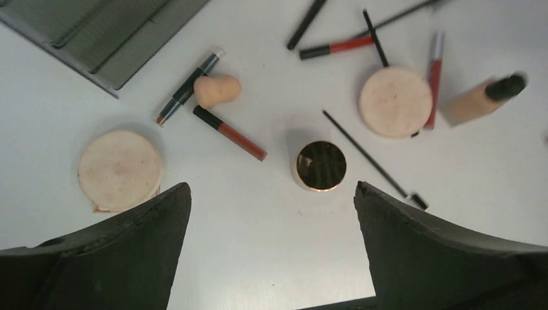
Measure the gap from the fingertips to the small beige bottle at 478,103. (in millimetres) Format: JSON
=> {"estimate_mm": 279}
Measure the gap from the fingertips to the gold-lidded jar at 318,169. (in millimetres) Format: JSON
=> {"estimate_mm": 155}
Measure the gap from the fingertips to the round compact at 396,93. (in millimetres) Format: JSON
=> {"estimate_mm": 259}
